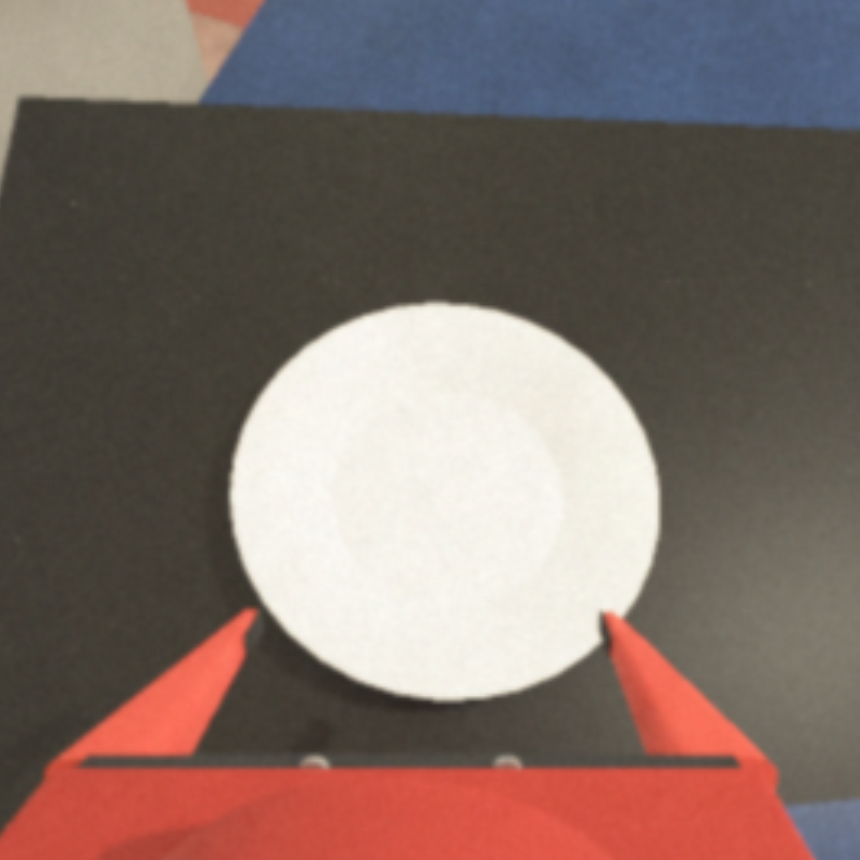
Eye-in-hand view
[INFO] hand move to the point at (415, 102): left by 0.020 m, up by 0.182 m and forward by 0.300 m
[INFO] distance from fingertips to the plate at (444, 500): 0.124 m
